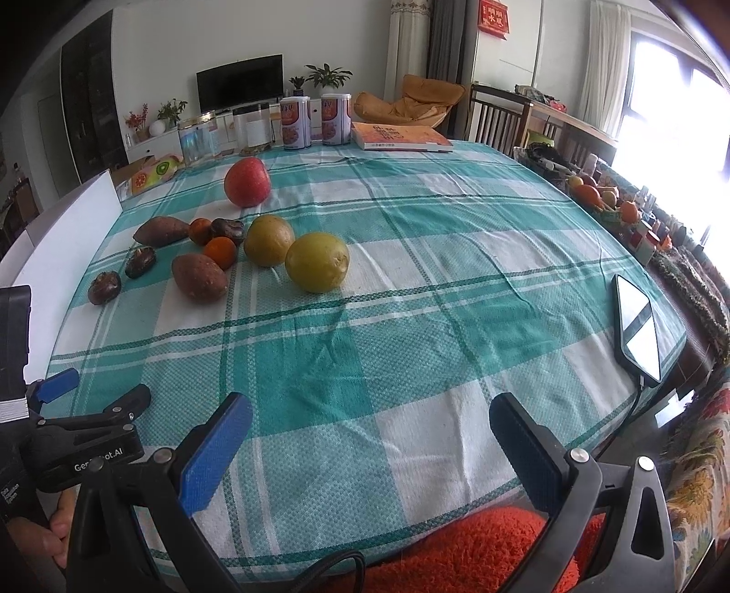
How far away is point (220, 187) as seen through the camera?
389mm

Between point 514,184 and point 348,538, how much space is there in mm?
573

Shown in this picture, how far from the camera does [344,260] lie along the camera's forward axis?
0.714 feet

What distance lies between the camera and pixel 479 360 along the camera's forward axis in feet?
0.643

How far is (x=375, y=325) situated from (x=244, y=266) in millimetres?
145

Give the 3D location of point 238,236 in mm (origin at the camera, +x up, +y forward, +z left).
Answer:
(81, 266, 138)

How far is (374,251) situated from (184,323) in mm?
193

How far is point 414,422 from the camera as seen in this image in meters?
0.165

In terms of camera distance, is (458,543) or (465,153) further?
(465,153)

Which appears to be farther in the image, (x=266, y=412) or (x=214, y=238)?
(x=214, y=238)

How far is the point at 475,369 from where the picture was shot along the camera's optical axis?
0.191 m

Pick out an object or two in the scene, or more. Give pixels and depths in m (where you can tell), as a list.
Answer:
- phone (636, 329)
- apple (246, 183): 0.298 m
- orange book (401, 137): 0.521 m

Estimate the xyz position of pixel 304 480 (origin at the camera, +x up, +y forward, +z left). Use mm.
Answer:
(-94, 137, 37)

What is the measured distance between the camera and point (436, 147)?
1.710ft

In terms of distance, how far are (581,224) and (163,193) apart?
787mm

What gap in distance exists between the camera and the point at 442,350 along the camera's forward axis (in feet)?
0.660

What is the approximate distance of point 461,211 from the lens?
13.69 inches

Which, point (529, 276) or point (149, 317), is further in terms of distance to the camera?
point (529, 276)
